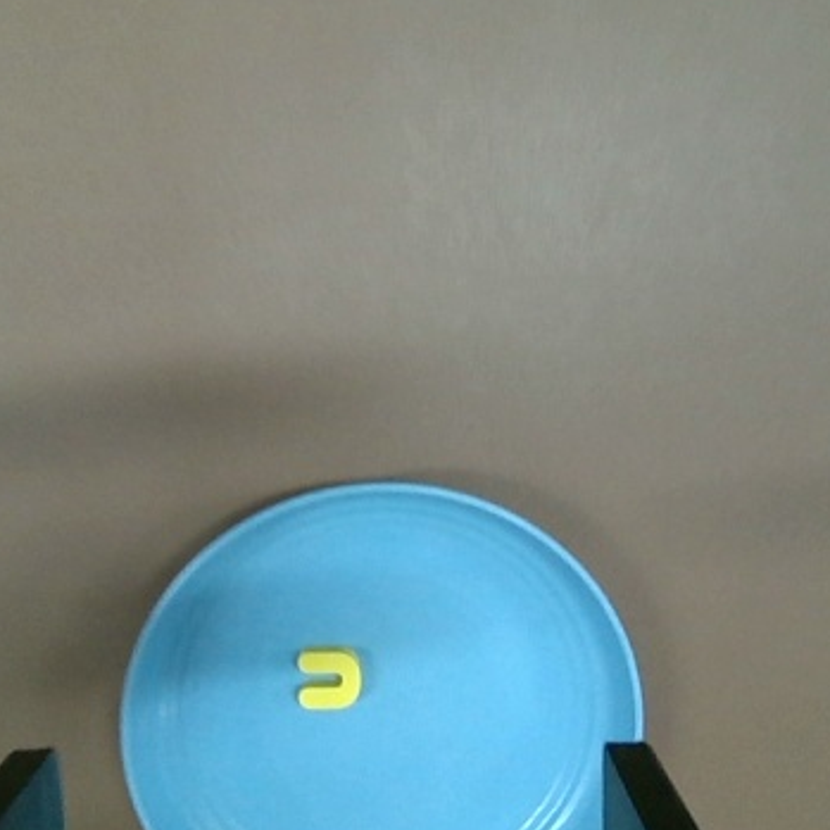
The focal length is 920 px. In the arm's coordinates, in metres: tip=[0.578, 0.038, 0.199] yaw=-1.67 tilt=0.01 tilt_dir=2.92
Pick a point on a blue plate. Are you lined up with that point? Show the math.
Blue plate: at (376, 809)
Going straight down, the gripper lands at: (363, 516)
Offset right in the picture: about 0.003 m
Offset up in the picture: about -0.123 m
Picture right, in the arm's axes = (cos(yaw), sin(yaw)) = (cos(-1.67), sin(-1.67)) = (-0.099, -0.995)
Picture up, in the arm's axes = (-sin(yaw), cos(yaw)) = (0.995, -0.099)
Move = offset right * picture right + offset up * picture up = 0.003 * (-0.099, -0.995) + (-0.123) * (0.995, -0.099) = (-0.123, 0.009) m
New position = tip + move = (0.578, 0.038) + (-0.123, 0.009) = (0.455, 0.047) m
Distance to move = sqrt((-0.123)^2 + 0.009^2) = 0.123 m
Lined up (within 0.02 m)? 0.123 >= 0.02, so no
